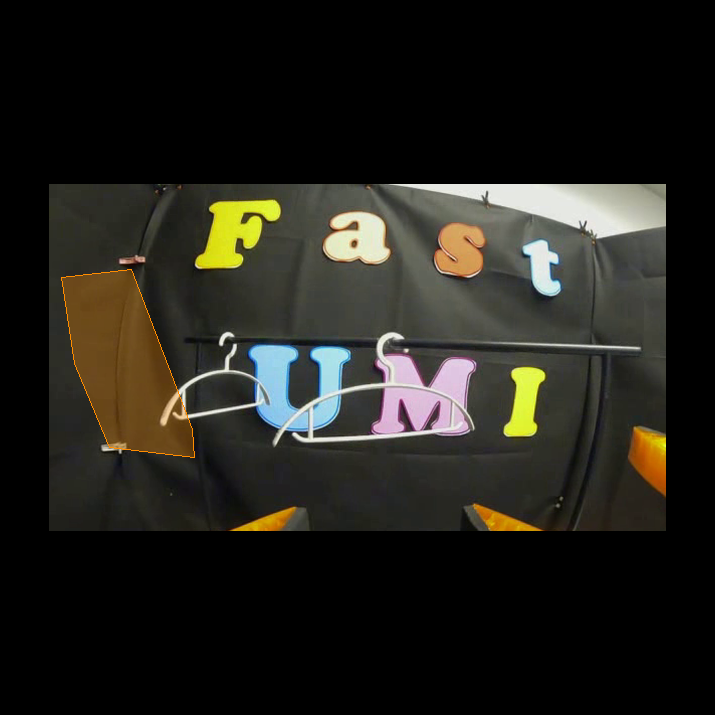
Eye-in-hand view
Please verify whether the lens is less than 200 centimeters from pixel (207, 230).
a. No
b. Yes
b
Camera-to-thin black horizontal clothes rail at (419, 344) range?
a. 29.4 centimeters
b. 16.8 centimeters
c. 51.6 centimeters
c
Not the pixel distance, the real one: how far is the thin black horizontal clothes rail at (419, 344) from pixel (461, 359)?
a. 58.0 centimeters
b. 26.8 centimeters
a
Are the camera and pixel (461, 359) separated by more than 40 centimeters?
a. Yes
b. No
a
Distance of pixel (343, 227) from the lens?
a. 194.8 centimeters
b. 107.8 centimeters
b
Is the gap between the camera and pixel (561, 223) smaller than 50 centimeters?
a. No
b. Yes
a
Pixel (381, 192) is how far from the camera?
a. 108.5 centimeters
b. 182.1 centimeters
a
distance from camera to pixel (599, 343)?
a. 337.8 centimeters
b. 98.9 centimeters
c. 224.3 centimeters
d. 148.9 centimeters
b
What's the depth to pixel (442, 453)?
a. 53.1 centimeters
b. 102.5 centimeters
b
